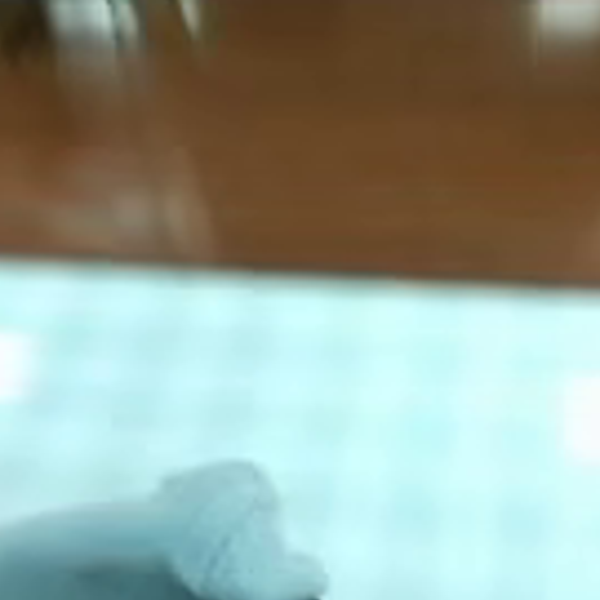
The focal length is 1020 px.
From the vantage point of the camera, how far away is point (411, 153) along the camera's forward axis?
974 mm

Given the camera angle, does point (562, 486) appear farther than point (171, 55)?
No

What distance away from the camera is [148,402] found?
0.770m

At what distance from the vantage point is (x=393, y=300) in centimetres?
82.3

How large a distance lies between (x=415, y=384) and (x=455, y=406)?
0.115 feet

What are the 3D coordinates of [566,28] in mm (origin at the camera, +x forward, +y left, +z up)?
(1074, -267, 270)

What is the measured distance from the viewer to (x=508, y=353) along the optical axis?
0.785m

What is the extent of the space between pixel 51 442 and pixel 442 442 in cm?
29.0

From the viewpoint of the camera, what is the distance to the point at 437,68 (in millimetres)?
1048

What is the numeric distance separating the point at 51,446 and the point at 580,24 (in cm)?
68.7

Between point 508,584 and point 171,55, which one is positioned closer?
point 508,584

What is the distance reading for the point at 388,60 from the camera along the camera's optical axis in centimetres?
106.2

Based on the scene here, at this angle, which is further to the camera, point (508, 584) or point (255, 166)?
point (255, 166)

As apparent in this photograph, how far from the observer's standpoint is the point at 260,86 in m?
1.048

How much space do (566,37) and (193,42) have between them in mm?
379

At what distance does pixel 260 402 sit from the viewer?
768 mm

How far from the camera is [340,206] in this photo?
93.4 centimetres

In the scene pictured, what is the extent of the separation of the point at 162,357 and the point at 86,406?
71 mm

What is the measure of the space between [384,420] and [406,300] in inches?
4.46

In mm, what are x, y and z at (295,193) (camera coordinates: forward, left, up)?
(949, 4, 97)

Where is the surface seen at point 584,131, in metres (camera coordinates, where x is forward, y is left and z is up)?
(0.978, -0.262, 0.154)
